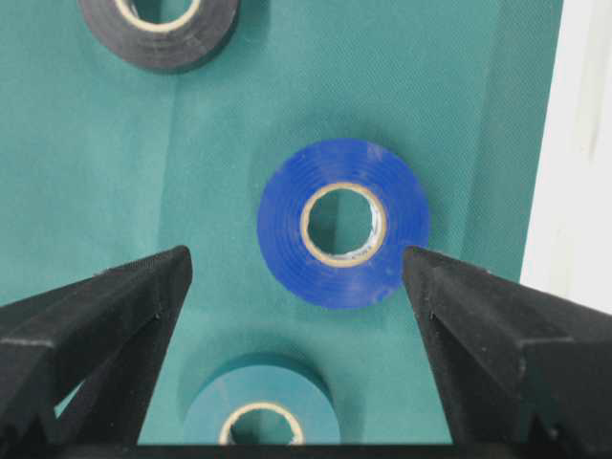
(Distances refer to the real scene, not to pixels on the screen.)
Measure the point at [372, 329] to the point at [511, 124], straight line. They're about 11.1 centimetres apart.
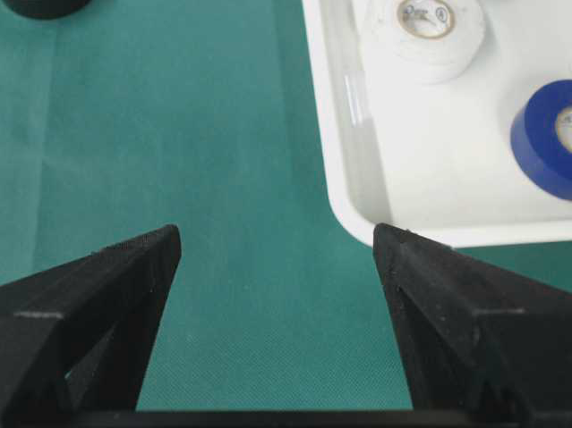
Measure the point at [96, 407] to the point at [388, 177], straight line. They're about 24.9 centimetres apart.
